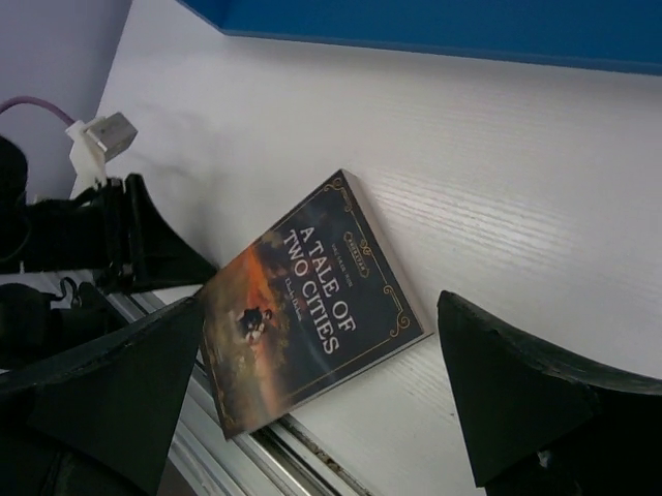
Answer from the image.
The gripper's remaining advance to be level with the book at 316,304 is 88 mm.
